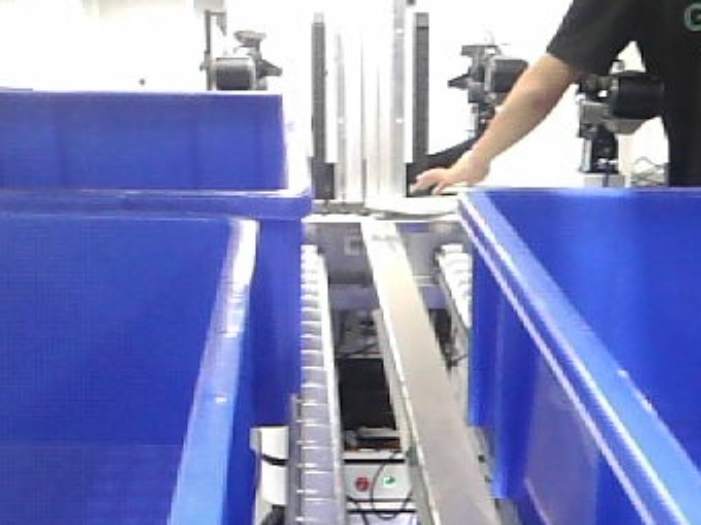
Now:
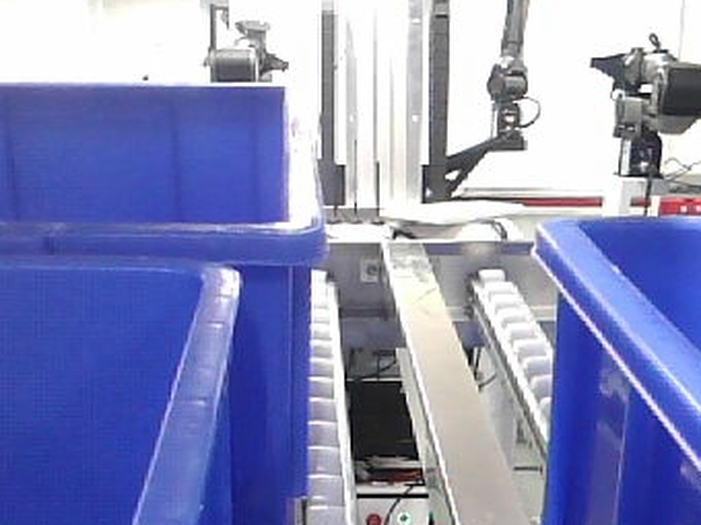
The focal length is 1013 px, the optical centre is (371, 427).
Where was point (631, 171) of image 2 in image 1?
[592, 168]
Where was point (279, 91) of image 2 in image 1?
[277, 98]
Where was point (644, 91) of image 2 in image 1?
[601, 96]
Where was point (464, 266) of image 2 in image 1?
[431, 242]
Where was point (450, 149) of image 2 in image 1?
[431, 148]
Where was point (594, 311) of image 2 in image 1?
[483, 242]
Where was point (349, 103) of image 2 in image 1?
[338, 107]
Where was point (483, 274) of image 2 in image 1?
[445, 248]
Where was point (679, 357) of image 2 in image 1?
[522, 262]
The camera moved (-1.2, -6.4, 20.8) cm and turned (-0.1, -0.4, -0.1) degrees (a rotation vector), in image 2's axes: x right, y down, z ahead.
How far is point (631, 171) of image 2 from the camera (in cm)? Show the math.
Match in image 1: (592, 168)
Lens distortion: small
With the camera's turn undone = (592, 168) rotated by (0.1, 0.4, 0.1) degrees = (600, 166)
Parallax in x = 600 - 631 = -31 px
Pixels from centre = 600 - 371 = 229 px
Depth = (focal length * move right - pixels from centre * move ahead) / parallax = (1013 * (-1.2) - 229 * 20.8) / (-31) = (-1215.6 - 4763.2) / (-31) = -5978.8 / (-31) = 192.9 cm
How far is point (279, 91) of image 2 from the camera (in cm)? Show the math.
Match in image 1: (277, 98)
Lens distortion: small
With the camera's turn undone = (277, 98) rotated by (0.1, 0.4, 0.1) degrees = (285, 96)
Parallax in x = 285 - 279 = 6 px, too small to triangulate
Depth: about 87.6 cm
